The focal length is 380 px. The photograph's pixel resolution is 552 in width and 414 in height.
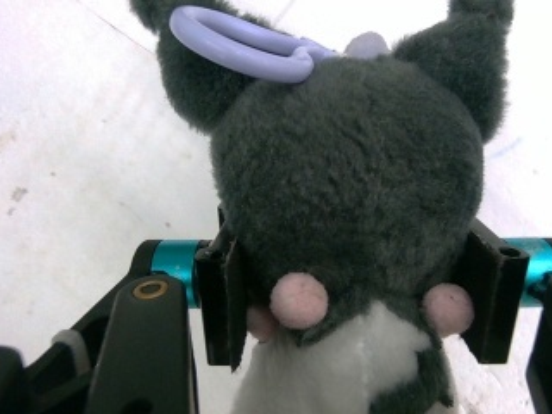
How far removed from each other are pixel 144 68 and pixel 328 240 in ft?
0.590

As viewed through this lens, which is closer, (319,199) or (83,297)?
(319,199)

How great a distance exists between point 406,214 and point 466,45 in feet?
0.137

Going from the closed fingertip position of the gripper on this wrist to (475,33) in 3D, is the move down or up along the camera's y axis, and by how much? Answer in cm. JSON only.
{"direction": "up", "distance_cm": 4.1}

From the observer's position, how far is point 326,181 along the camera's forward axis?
0.168 feet

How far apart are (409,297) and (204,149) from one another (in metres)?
0.149

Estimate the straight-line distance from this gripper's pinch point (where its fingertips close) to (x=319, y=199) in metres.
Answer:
0.061

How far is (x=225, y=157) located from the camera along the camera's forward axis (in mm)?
61

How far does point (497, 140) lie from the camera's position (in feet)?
0.537

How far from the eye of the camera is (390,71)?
0.194 ft

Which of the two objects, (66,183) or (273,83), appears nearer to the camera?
(273,83)

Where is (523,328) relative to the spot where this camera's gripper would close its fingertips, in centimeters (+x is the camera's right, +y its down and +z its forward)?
(9.2, 4.7, 4.6)

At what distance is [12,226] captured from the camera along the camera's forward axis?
202 mm

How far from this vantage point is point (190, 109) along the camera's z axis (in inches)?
2.86

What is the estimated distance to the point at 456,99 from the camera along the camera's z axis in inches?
2.56

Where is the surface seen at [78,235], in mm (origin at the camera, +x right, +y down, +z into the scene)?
(-99, 14, 195)

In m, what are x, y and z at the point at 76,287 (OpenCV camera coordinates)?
(-0.098, 0.040, 0.193)

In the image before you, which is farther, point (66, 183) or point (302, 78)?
point (66, 183)

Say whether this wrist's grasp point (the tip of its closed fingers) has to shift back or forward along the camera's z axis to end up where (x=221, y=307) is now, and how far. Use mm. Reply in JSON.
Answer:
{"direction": "back", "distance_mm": 46}

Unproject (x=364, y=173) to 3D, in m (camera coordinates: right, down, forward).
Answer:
(0.012, -0.005, 0.050)

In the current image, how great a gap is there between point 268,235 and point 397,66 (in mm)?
36

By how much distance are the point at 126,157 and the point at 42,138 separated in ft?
0.160

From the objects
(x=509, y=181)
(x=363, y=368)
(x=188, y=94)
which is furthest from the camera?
(x=509, y=181)

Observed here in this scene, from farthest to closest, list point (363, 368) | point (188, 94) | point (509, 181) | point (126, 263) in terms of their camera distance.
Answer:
point (126, 263), point (509, 181), point (188, 94), point (363, 368)

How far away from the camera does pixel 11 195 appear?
0.668 ft

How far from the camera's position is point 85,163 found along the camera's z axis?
19.8cm

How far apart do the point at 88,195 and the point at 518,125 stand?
0.210 metres
